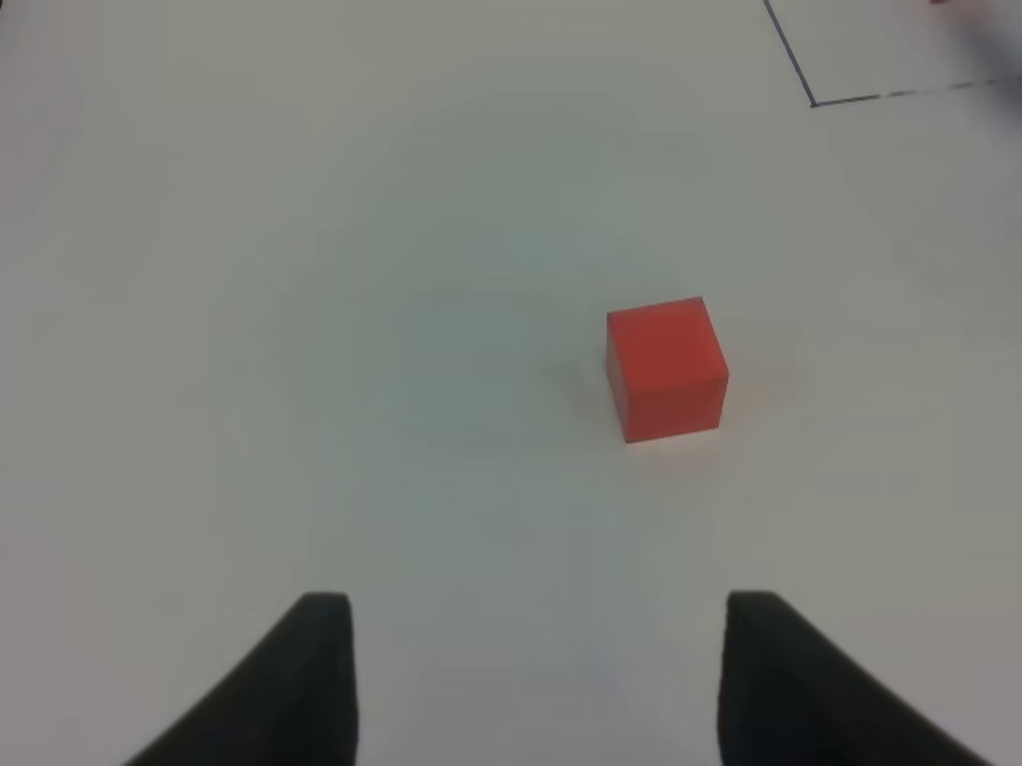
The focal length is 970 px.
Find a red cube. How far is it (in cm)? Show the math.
Location: (668, 366)
Opposite edges: (656, 305), (678, 434)
Size in pixels = sqrt((678 - 656)^2 + (434 - 305)^2) = 131 px
Physical size: about 5.2 cm
Depth = focal length * physical size / size in pixels = 970 * 5.2 / 131 = 38.5 cm
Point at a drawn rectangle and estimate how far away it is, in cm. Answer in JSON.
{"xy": [815, 101], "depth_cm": 51.0}
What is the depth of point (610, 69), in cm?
53.3
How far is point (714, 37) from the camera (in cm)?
54.6
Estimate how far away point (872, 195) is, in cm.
46.8
